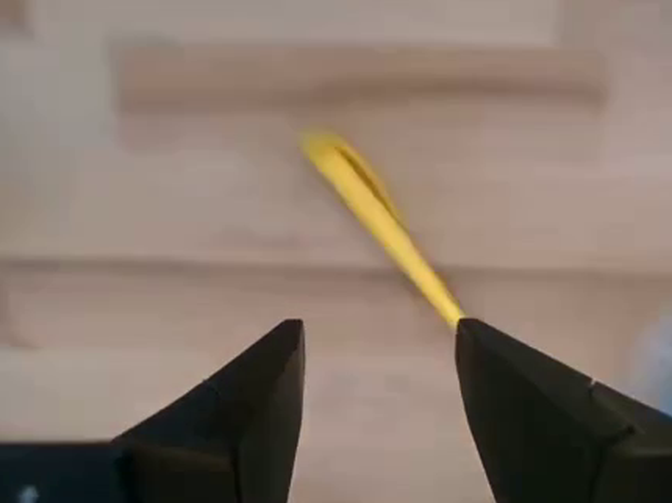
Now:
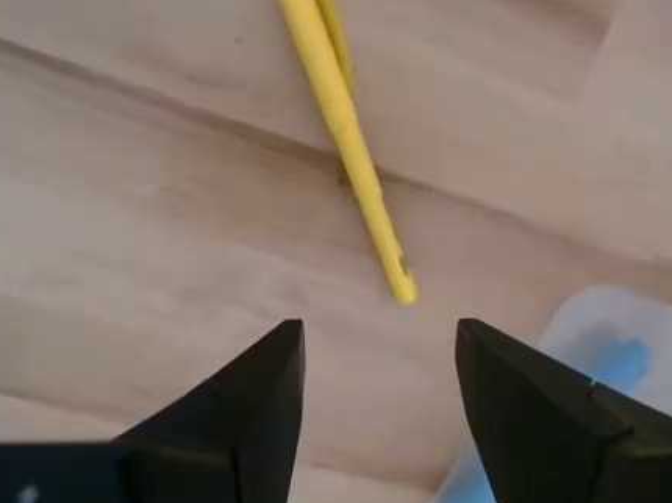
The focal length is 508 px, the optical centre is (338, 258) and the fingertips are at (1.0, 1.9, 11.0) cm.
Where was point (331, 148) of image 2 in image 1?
[391, 261]
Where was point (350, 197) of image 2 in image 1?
[416, 293]
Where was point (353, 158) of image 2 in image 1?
[404, 258]
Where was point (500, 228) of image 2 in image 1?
[563, 285]
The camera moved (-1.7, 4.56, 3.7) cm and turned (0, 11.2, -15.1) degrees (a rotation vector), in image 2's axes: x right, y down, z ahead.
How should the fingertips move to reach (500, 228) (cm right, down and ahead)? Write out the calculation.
Same point in image 1: (563, 285)
Lens distortion: small
Without the rotation = (563, 285) rotated by (0, -11.2, 15.1) degrees = (440, 325)
Shift in y = 325 - 228 = 97 px
Pixels from centre = 325 - 258 = 67 px
Depth = (focal length * move down - pixels from centre * move ahead) / shift = (508 * 4.56 - 67 * 3.7) / 97 = (2316.48 - 247.9) / 97 = 2068.58 / 97 = 21.3 cm
Right of the camera = (x - centre x) * depth / focal length = (500 - 338) * 21.3 / 508 = 6.8 cm
Down from the camera = (y - centre y) * depth / focal length = (228 - 258) * 21.3 / 508 = -1.3 cm
From the fingertips = (right, down, depth) - fingertips = (6.8, -1.3, 21.3) - (1.0, 1.9, 11.0) = (5.8, -3.2, 10.3) cm
Is that point where the fingertips would close? no
